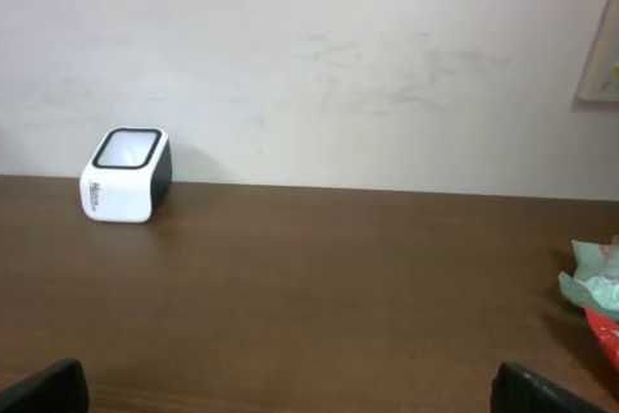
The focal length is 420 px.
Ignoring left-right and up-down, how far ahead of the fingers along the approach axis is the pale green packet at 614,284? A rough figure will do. Approx. 23 centimeters.
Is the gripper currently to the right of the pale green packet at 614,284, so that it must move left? Nope.
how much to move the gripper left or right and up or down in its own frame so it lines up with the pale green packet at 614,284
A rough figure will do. 28 centimeters right, 12 centimeters down.
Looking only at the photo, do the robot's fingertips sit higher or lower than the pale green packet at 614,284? Lower.
